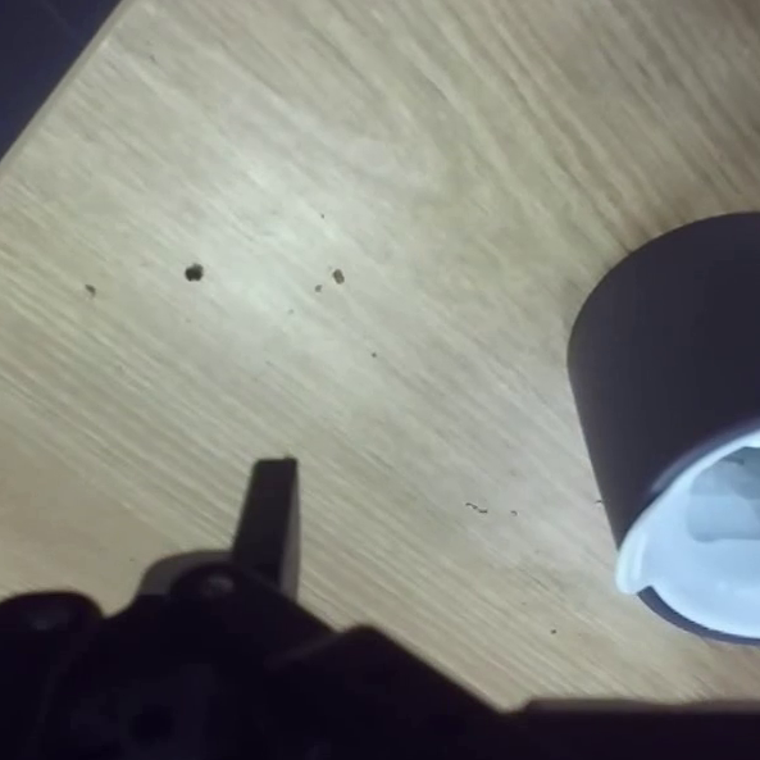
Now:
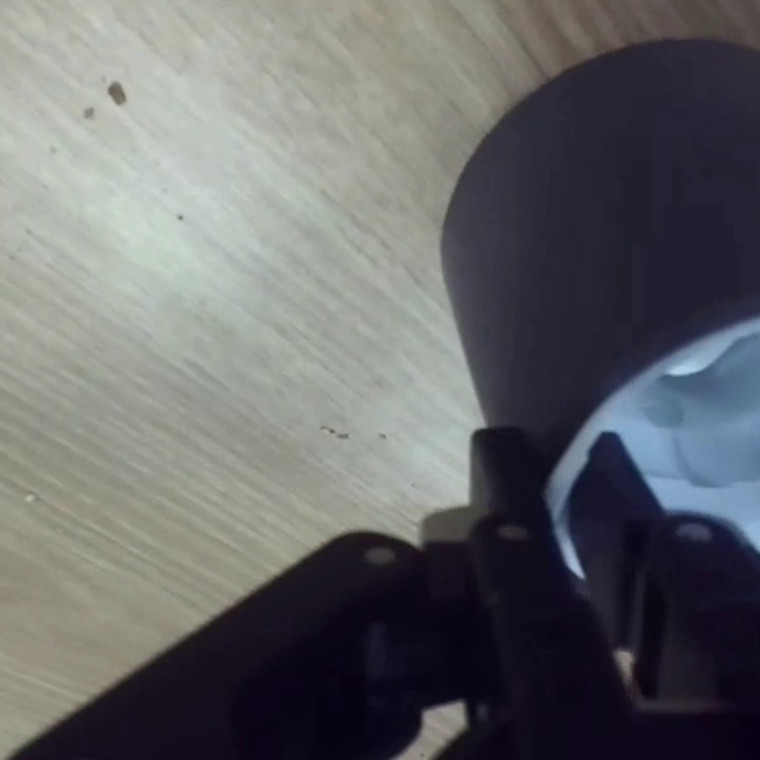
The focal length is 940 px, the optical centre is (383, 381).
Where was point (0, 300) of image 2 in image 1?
[243, 408]
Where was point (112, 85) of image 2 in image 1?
[335, 271]
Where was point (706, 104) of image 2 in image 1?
[748, 299]
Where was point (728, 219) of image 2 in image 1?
[752, 390]
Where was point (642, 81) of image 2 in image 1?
[705, 278]
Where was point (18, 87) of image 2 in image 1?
[273, 273]
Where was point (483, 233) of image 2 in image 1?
[591, 379]
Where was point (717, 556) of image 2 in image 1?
on the gripper
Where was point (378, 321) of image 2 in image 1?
[513, 428]
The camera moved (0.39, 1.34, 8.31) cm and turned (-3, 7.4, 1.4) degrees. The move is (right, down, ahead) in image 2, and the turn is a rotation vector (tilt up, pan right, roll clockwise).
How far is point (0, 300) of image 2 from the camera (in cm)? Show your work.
Match in image 1: (243, 408)
Lens distortion: small
With the camera's turn undone = (243, 408) rotated by (3, -7.4, -1.4) degrees = (116, 364)
Shift in x = 116 - 0 = 116 px
Pixels from centre = 116 - 383 = -267 px
Depth = (focal length * move right - pixels from centre * move ahead) / shift = (940 * 0.39 - (-267) * 8.31) / 116 = (366.6 - (-2218.77)) / 116 = 2585.37 / 116 = 22.3 cm
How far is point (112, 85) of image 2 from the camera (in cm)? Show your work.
Match in image 1: (335, 271)
Lens distortion: small
With the camera's turn undone = (335, 271) rotated by (3, -7.4, -1.4) degrees = (208, 221)
Shift in y = 221 - 85 = 136 px
Pixels from centre = 221 - 381 = -160 px
Depth = (focal length * move down - pixels from centre * move ahead) / shift = (940 * 1.34 - (-160) * 8.31) / 136 = (1259.6 - (-1329.6)) / 136 = 2589.2 / 136 = 19.0 cm
